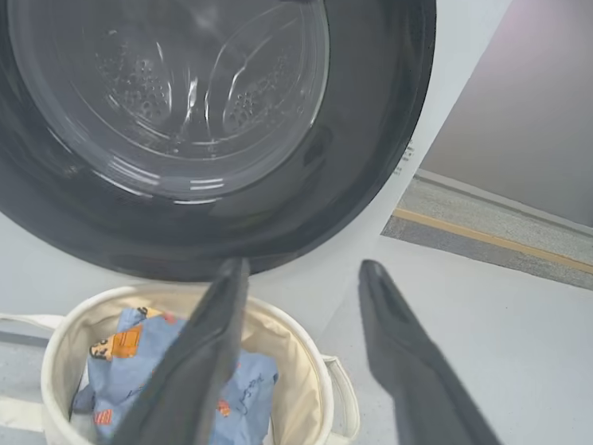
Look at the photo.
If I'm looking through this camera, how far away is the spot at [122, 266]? It's roughly 0.474 m from the lens.
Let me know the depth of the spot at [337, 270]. That's 0.570 m.
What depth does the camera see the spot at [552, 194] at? The depth is 1.572 m.
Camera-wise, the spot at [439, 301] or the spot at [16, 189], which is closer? Looks like the spot at [16, 189].
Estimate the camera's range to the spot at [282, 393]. Looks like 0.520 m.
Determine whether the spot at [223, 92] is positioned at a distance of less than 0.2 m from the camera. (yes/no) No.
